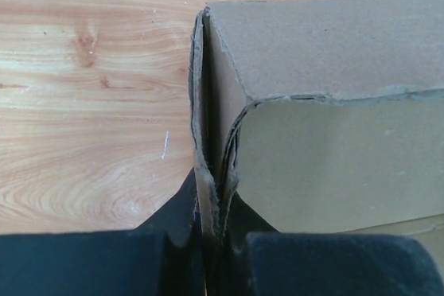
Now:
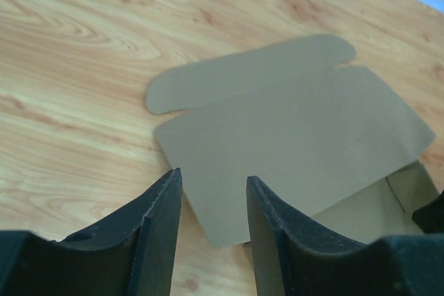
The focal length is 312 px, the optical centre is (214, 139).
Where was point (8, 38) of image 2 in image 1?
out of view
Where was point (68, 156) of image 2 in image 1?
out of view
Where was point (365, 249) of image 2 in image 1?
on the gripper
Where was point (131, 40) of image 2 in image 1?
out of view
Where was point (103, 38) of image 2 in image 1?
out of view
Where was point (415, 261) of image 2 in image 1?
on the gripper
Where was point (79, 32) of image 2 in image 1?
out of view
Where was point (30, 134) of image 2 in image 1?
out of view
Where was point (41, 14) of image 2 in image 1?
out of view
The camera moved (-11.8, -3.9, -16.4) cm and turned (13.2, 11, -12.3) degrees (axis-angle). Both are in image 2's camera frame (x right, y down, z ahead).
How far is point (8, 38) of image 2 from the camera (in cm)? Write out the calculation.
In image 1: out of view, so can't triangulate
Depth by eye: about 35.3 cm
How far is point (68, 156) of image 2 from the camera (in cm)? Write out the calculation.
In image 1: out of view, so can't triangulate
Depth by eye: about 33.8 cm
